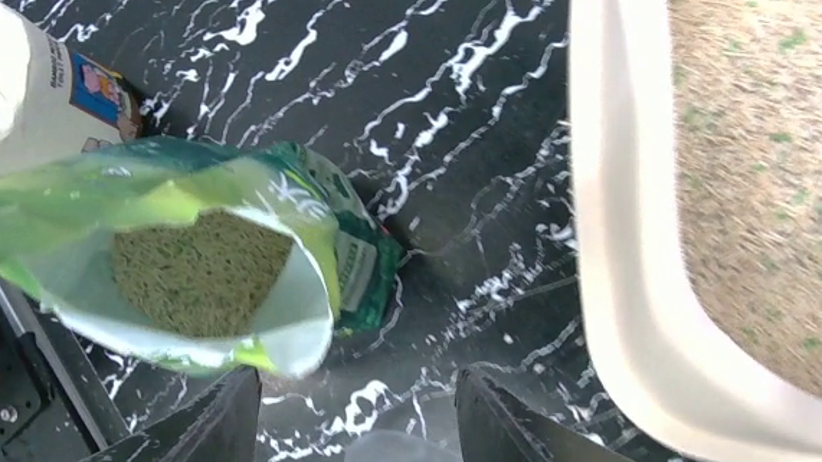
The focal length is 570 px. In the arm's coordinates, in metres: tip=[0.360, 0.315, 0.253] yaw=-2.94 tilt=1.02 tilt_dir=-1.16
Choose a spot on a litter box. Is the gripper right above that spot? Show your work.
Litter box: at (685, 385)
Where the gripper would land: (484, 376)
Offset right in the image ~ 0.096 m
Offset up in the image ~ -0.003 m
Image right, in the arm's axes = (cos(yaw), sin(yaw)) = (cos(-2.94), sin(-2.94)) = (-0.980, -0.200)
Image up, in the arm's axes = (-sin(yaw), cos(yaw)) = (0.200, -0.980)
Move = offset right * image right + offset up * image up = 0.096 * (-0.980, -0.200) + (-0.003) * (0.200, -0.980) = (-0.095, -0.016) m
Target = tip + move = (0.360, 0.315) + (-0.095, -0.016) = (0.265, 0.299) m
Distance to move = sqrt((-0.095)**2 + (-0.016)**2) = 0.096 m
Lined up (within 0.02 m)? 0.096 >= 0.02, so no
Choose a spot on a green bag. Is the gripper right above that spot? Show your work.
Green bag: at (36, 229)
Where the gripper would land: (484, 376)
Offset right in the image ~ -0.114 m
Offset up in the image ~ 0.051 m
Image right, in the arm's axes = (cos(yaw), sin(yaw)) = (cos(-2.94), sin(-2.94)) = (-0.980, -0.200)
Image up, in the arm's axes = (-sin(yaw), cos(yaw)) = (0.200, -0.980)
Move = offset right * image right + offset up * image up = -0.114 * (-0.980, -0.200) + 0.051 * (0.200, -0.980) = (0.122, -0.027) m
Target = tip + move = (0.360, 0.315) + (0.122, -0.027) = (0.482, 0.288) m
Distance to move = sqrt(0.122**2 + (-0.027)**2) = 0.125 m
Lined up (within 0.02 m)? 0.125 >= 0.02, so no
